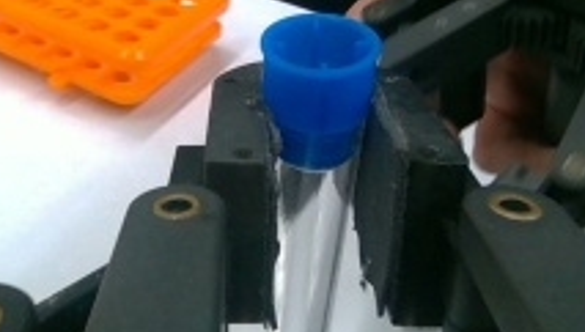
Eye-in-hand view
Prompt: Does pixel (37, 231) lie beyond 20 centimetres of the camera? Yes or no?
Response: yes

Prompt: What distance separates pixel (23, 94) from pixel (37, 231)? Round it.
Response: around 12 centimetres

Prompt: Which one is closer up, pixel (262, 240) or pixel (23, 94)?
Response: pixel (262, 240)

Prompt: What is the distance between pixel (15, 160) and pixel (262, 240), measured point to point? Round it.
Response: around 28 centimetres

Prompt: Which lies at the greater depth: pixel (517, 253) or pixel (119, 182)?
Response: pixel (119, 182)

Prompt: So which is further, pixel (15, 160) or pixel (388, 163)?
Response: pixel (15, 160)

